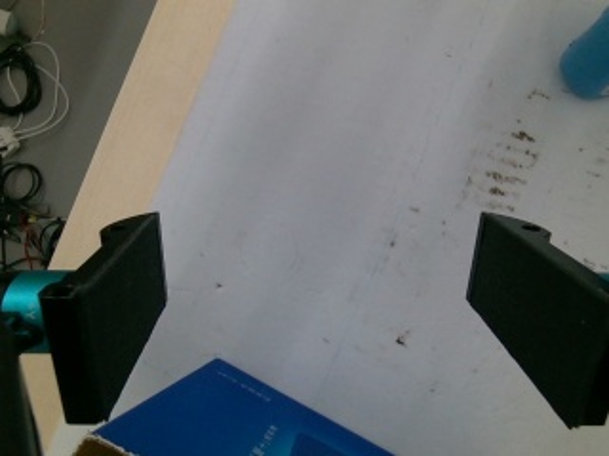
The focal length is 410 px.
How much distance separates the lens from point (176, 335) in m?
0.355

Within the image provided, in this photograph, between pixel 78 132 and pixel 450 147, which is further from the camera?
pixel 78 132

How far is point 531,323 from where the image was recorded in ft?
0.288

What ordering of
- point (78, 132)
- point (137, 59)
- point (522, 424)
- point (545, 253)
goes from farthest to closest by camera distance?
1. point (78, 132)
2. point (137, 59)
3. point (522, 424)
4. point (545, 253)

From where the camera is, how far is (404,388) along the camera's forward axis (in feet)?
1.051

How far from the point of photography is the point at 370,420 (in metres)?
0.323

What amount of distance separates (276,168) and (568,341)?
0.944 feet

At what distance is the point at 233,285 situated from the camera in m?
0.348

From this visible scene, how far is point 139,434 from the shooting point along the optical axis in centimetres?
21.4

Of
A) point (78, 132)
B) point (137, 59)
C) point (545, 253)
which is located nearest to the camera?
point (545, 253)

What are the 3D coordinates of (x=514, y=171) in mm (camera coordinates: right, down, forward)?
(156, -42, 316)

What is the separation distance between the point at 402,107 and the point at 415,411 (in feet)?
0.776

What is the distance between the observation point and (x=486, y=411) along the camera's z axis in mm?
310

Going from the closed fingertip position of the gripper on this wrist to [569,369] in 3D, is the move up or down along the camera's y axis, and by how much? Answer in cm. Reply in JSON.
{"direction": "down", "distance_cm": 1.9}

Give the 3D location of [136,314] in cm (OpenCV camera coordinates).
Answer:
(-3.7, 1.9, 8.9)

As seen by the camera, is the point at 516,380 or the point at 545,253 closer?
the point at 545,253

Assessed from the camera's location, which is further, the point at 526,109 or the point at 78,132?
the point at 78,132

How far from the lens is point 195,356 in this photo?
351 mm

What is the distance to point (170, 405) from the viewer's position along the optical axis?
25.2 centimetres

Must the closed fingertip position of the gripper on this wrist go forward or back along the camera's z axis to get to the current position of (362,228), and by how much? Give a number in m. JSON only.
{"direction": "forward", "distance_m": 0.220}

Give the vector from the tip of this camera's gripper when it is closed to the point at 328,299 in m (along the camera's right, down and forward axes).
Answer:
(0.015, 0.051, 0.221)

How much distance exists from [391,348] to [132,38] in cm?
113.5

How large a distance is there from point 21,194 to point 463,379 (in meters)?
1.261

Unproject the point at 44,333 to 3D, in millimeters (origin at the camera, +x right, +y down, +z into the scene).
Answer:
(-47, 19, 72)

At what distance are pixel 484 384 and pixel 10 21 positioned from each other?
4.698 feet

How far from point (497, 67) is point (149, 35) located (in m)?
0.319

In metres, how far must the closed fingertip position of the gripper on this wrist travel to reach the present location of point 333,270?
0.224
